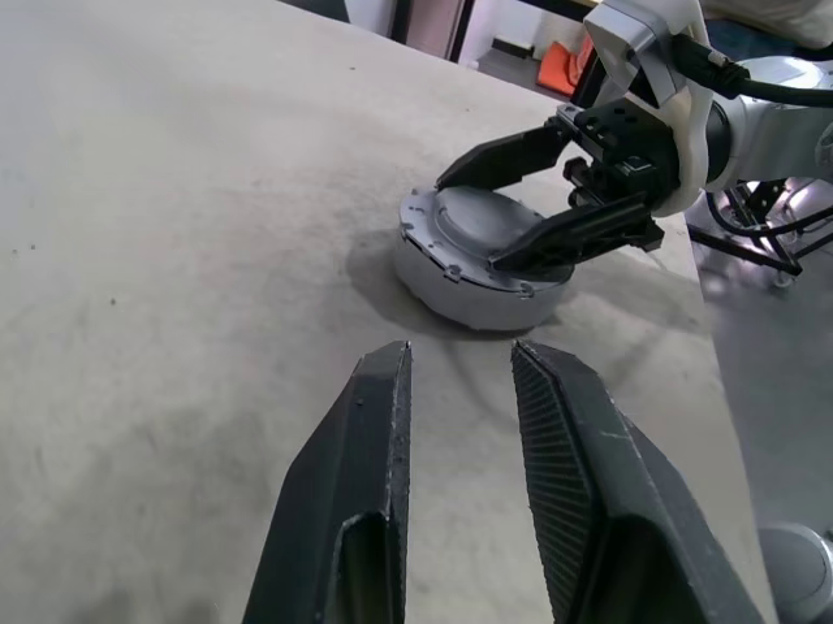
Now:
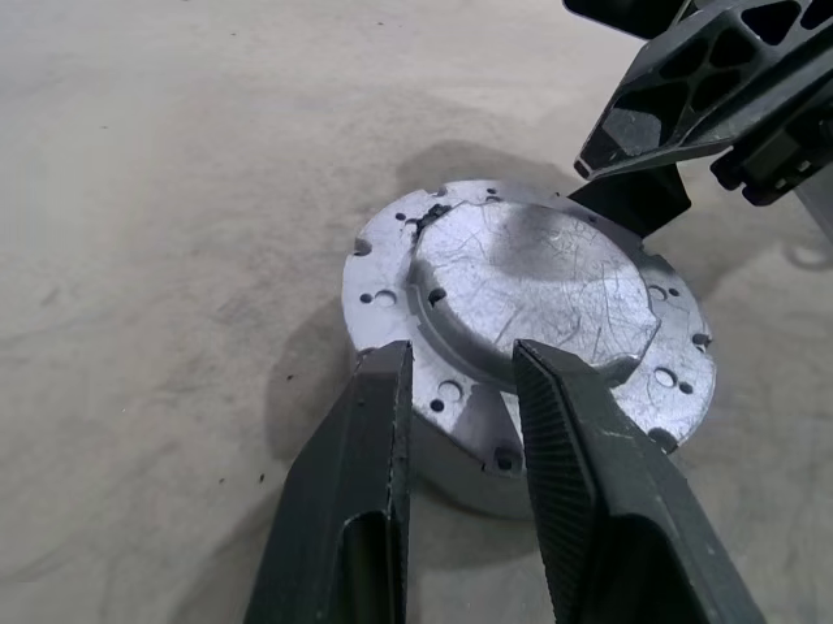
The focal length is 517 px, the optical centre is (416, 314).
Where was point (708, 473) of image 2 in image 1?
[561, 347]
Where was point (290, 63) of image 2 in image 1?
[411, 120]
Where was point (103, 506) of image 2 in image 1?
[284, 255]
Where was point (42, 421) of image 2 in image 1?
[262, 222]
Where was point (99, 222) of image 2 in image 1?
[296, 162]
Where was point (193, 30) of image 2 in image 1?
[360, 88]
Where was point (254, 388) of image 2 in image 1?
[355, 241]
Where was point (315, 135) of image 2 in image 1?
[414, 158]
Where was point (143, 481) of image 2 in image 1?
[301, 253]
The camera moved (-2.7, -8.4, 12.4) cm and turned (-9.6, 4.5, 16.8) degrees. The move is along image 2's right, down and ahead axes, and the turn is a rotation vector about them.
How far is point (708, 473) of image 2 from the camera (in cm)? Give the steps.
Match in image 1: (561, 347)
Lens distortion: small
Corrected for the turn = (561, 347) rotated by (9.6, -4.5, -16.8) degrees = (510, 224)
Shift in y = 224 - 473 = -249 px
Pixels from centre = 224 - 314 = -90 px
Depth = (focal length * move down - pixels from centre * move ahead) / shift = (517 * (-8.4) - (-90) * 12.4) / (-249) = (-4342.8 - (-1116)) / (-249) = -3226.8 / (-249) = 13.0 cm
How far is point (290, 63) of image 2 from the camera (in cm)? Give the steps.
Match in image 1: (411, 120)
Lens distortion: small
Corrected for the turn = (411, 120) rotated by (9.6, -4.5, -16.8) degrees = (294, 30)
Shift in y = 30 - 63 = -33 px
Pixels from centre = 30 - 314 = -284 px
Depth = (focal length * move down - pixels from centre * move ahead) / shift = (517 * (-8.4) - (-284) * 12.4) / (-33) = (-4342.8 - (-3521.6)) / (-33) = -821.2 / (-33) = 24.9 cm
